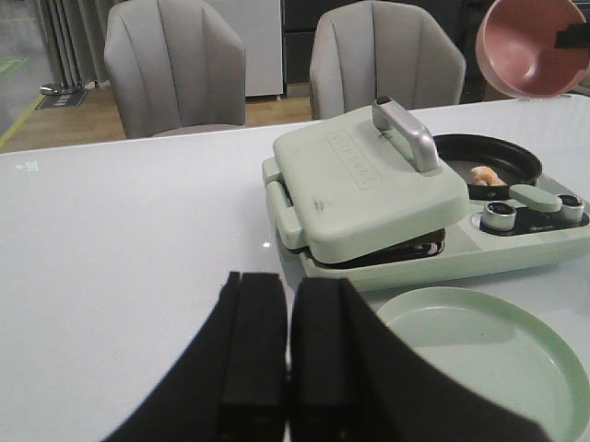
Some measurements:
The pink bowl located at <535, 46> appears at a camera distance of 567 millimetres.
The z-distance from the camera to point <252, 170> is 764 millimetres.
For the white table located at <121, 238> versus the green knob located at <527, 195>, the deeper object is the white table.
Of the pair point <548, 157> and the pale green breakfast maker located at <415, 215>, the one farther out is point <548, 157>.
The scene depth at the pale green plate located at <479, 354> is 415 millimetres.
Taking depth into account, the pale green breakfast maker located at <415, 215> and the pink bowl located at <535, 46> are 311 millimetres apart.
Relative to the camera, point <550, 413> sits at a depth of 361 millimetres.
